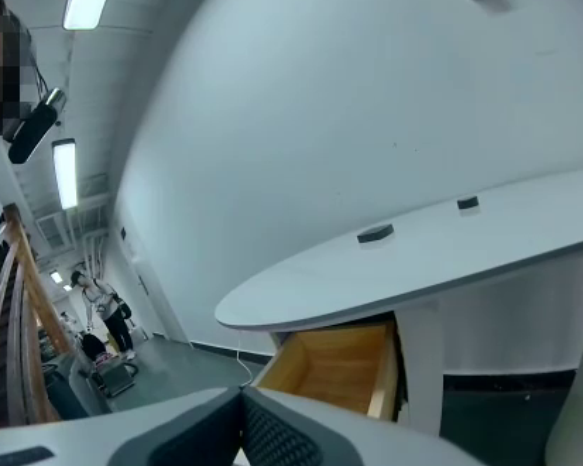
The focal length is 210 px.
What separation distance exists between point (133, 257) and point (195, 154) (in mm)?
2373

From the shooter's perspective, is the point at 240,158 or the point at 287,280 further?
the point at 240,158

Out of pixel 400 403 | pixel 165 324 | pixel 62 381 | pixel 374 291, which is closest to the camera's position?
pixel 374 291

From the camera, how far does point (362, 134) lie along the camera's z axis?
756 millimetres

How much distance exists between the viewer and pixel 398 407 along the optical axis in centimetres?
30.3

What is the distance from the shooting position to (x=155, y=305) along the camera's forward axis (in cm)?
267.4

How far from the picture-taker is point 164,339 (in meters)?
2.94

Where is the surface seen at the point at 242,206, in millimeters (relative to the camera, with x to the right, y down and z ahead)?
(-263, -148, 1158)

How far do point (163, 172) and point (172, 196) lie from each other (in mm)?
223

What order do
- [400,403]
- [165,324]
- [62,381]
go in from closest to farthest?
1. [400,403]
2. [62,381]
3. [165,324]

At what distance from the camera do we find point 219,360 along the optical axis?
1.76 metres

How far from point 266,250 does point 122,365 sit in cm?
213.9

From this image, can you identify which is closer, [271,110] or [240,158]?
[271,110]

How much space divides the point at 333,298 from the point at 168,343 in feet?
11.51

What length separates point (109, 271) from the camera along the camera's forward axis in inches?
153.84

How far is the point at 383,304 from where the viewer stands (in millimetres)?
215

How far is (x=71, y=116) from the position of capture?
4.191 ft

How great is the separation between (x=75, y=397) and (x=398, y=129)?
2.31 meters

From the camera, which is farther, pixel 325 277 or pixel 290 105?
pixel 290 105

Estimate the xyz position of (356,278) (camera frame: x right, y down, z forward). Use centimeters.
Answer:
(9.4, 6.3, 30.4)

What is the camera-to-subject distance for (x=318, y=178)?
890 millimetres

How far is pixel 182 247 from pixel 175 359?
1.54m

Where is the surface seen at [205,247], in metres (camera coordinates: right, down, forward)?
(-0.618, 0.093, 1.465)
